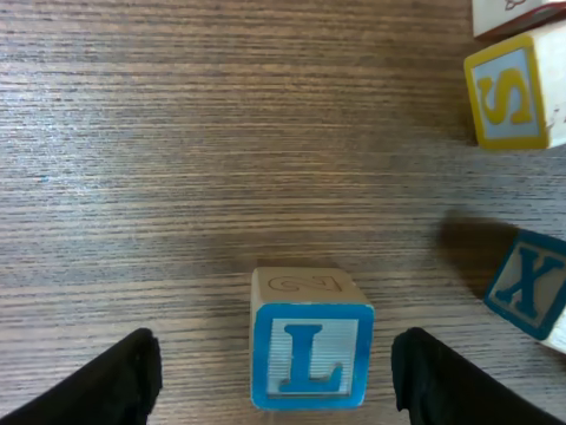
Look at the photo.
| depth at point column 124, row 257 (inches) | 4.8 |
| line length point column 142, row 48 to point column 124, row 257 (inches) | 2.5 |
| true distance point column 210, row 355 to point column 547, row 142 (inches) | 4.7 |
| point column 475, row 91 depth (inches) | 4.7 |
